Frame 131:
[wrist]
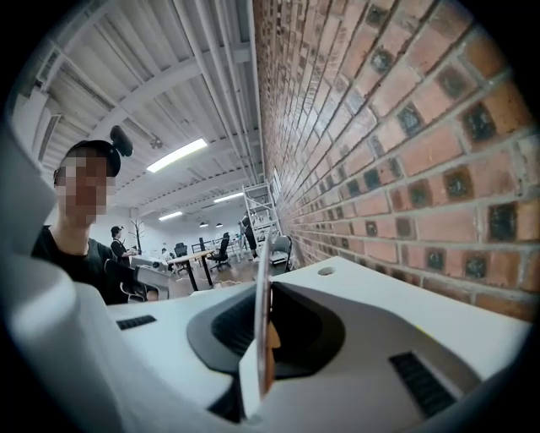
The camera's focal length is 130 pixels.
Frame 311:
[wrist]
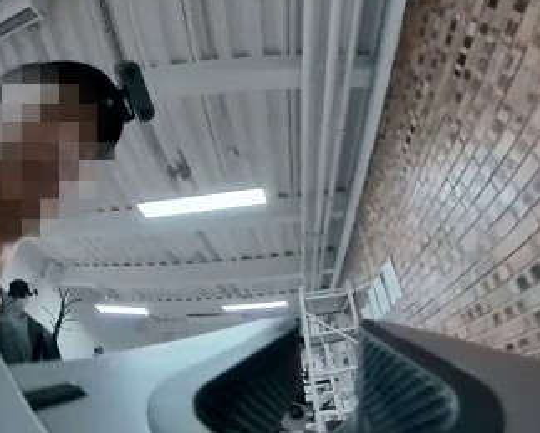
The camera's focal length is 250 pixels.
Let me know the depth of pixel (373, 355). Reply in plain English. It's roughly 9 cm from the lens.
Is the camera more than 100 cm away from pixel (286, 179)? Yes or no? yes
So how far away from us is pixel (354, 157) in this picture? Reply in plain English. I'd estimate 242 cm.
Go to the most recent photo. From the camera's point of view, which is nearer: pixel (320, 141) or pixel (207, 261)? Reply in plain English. It looks like pixel (320, 141) is nearer.
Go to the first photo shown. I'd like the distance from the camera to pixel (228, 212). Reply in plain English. 415 cm.
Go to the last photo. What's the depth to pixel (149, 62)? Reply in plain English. It's 176 cm away.
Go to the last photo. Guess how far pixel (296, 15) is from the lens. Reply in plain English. It's roughly 149 cm from the lens.
